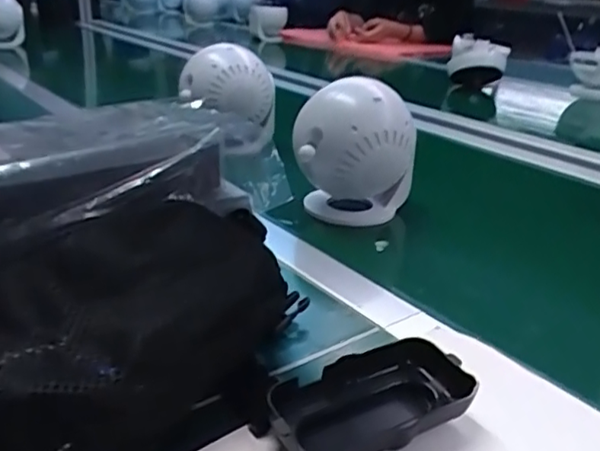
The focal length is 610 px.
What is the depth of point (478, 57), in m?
1.188
